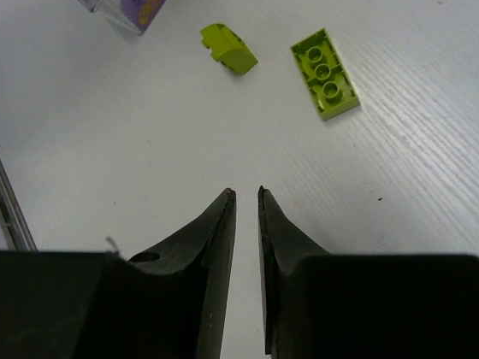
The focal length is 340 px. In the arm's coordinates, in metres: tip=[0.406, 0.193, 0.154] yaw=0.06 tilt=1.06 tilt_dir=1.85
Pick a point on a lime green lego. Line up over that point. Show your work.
Lime green lego: pixel (334, 96)
Spot straight below the gripper: (316, 199)
Gap right in the image ≈ 0.021 m
Gap up in the image ≈ 0.079 m
Image right, in the arm's axes = (cos(yaw), sin(yaw)) = (cos(0.06), sin(0.06)) = (0.998, 0.060)
Image up, in the arm's axes = (-sin(yaw), cos(yaw)) = (-0.060, 0.998)
Move = gap right * image right + gap up * image up = 0.021 * (0.998, 0.060) + 0.079 * (-0.060, 0.998) = (0.016, 0.080) m
Target = tip + move = (0.406, 0.193) + (0.016, 0.080) = (0.422, 0.273) m
Length of the move = sqrt(0.016^2 + 0.080^2) = 0.082 m
Already lined up (within 0.02 m)? 0.082 >= 0.02, so no
